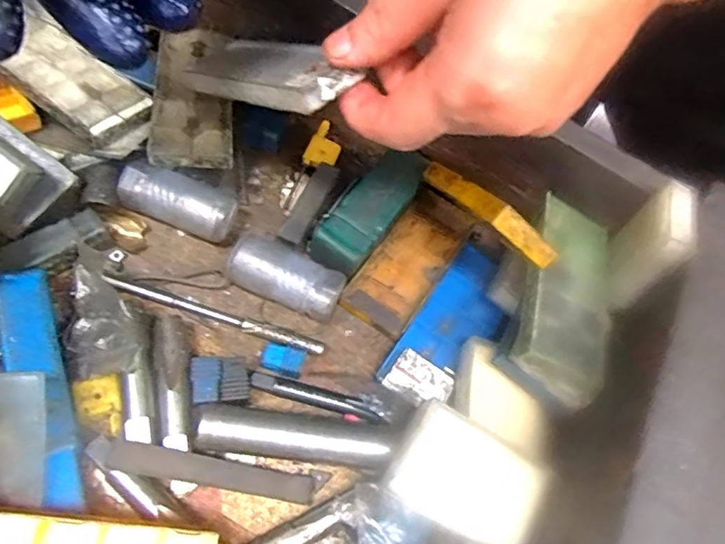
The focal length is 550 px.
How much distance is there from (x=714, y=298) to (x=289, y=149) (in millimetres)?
234

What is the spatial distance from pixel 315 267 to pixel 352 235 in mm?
27

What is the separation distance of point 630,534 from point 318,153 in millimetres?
247

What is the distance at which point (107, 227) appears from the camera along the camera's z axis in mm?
282

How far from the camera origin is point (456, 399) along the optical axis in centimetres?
26.3

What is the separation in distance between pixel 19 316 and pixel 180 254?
7.7cm

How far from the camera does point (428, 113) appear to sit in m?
0.203

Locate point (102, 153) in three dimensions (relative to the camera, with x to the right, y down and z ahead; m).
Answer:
(-0.130, -0.059, 0.289)

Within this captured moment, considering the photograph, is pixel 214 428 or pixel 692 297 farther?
pixel 214 428

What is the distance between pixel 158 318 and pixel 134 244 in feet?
0.152

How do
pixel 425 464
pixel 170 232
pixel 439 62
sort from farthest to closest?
pixel 170 232 → pixel 425 464 → pixel 439 62

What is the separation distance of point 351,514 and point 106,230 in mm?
178

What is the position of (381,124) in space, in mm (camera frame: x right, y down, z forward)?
(8, -59, 222)

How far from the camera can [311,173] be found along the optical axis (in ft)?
1.059

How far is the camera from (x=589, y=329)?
9.81 inches

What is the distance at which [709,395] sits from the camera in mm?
187

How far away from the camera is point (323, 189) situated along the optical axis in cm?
31.7

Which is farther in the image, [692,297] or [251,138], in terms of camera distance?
[251,138]

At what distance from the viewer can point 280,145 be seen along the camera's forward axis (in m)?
0.328

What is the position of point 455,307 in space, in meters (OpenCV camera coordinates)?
(0.050, 0.019, 0.295)

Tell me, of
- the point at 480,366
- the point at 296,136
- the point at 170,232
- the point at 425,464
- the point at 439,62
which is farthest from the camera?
the point at 296,136

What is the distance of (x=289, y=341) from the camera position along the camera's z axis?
27.2 centimetres

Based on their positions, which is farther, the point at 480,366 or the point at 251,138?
the point at 251,138
